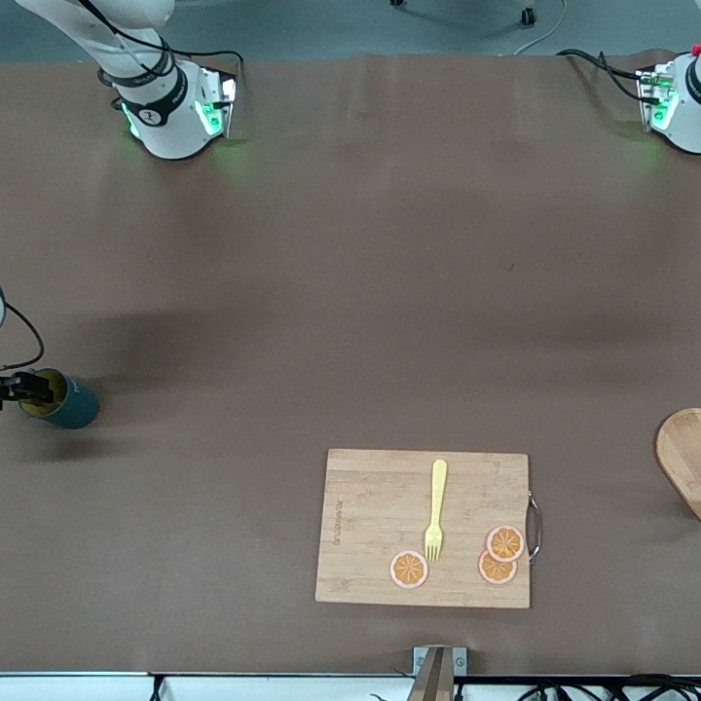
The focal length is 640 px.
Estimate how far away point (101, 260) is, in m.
1.218
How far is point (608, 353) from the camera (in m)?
1.129
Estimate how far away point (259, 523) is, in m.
1.042
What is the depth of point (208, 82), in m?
1.329
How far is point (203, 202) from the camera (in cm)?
125.1
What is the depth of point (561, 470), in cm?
106.1
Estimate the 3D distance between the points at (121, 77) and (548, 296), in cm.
83.3
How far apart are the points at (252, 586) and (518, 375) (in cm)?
55.3
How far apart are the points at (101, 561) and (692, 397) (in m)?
1.007
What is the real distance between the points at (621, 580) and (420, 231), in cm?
70.5
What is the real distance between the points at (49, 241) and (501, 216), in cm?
86.7
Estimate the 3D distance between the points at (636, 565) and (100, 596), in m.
0.838
